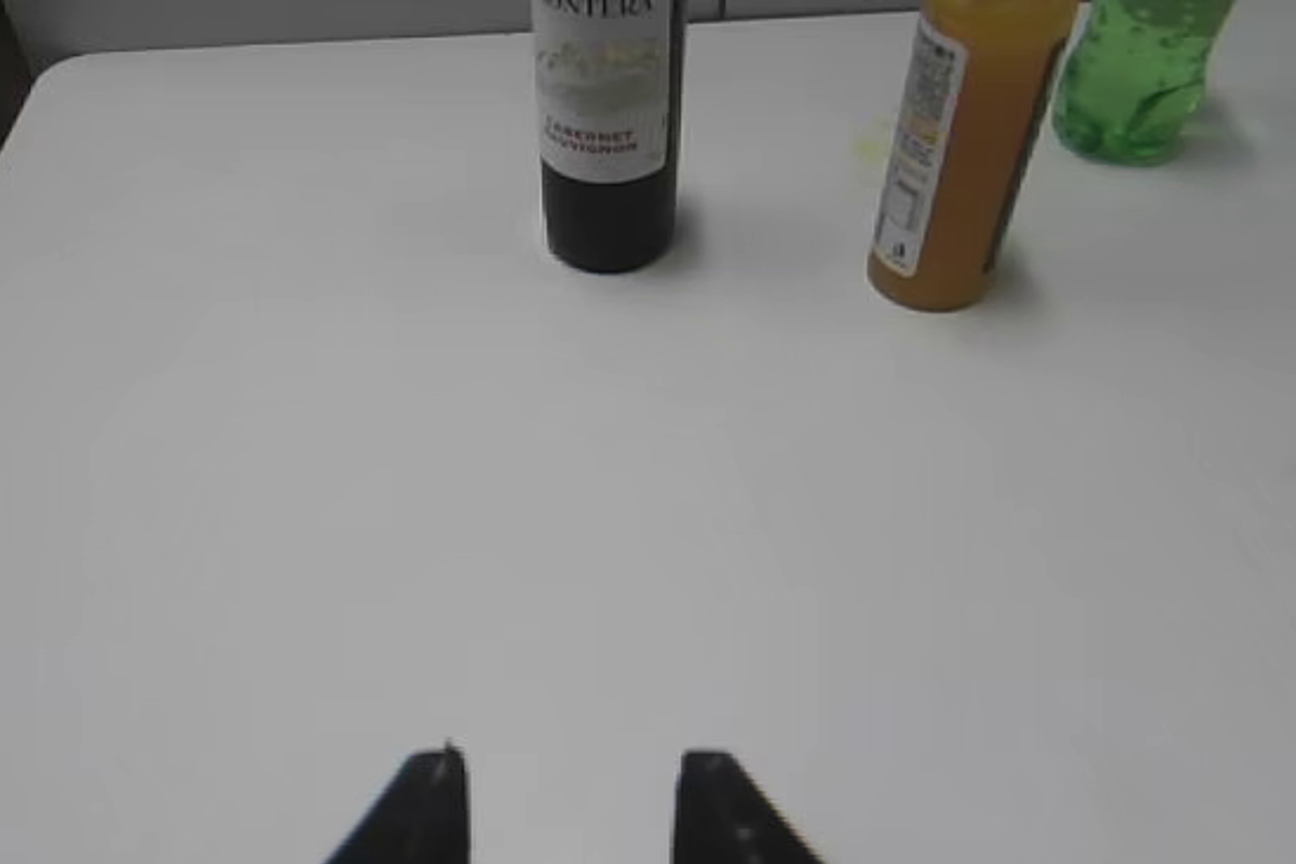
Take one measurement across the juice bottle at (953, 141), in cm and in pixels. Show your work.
Real size ≈ 5.1 cm
Endpoints: (898, 124), (1027, 164)
Size in the image = sqrt((1027 - 898)^2 + (164 - 124)^2) = 135 px
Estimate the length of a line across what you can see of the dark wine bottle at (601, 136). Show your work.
Real size ≈ 5.6 cm
Endpoints: (540, 136), (677, 136)
Size in the image = 677 - 540 = 137 px
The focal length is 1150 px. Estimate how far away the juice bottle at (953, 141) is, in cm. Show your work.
Distance from the camera = focal length * real size / size in the image = 1150 * 5.1 / 135 = 43.4 cm
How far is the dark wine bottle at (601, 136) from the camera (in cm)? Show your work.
Distance from the camera = focal length * real size / size in the image = 1150 * 5.6 / 137 = 47.0 cm
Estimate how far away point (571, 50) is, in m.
0.44
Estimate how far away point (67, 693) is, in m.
0.40
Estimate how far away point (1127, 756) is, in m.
0.36
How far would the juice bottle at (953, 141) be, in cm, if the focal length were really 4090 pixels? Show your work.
Distance from the camera = focal length * real size / size in the image = 4090 * 5.1 / 135 = 154.5 cm
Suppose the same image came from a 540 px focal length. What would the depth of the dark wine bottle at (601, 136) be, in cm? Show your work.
Distance from the camera = focal length * real size / size in the image = 540 * 5.6 / 137 = 22.1 cm
